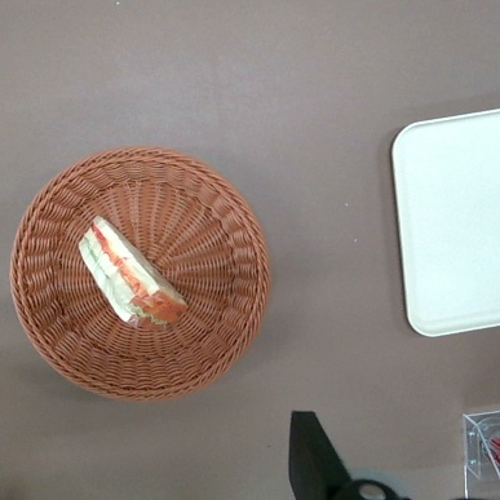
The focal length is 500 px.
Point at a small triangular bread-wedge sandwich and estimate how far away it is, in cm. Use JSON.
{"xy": [142, 297], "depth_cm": 49.2}
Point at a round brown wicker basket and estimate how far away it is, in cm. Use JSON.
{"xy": [190, 222], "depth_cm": 60.1}
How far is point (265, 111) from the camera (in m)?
0.59
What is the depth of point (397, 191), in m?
0.60
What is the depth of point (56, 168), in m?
0.60
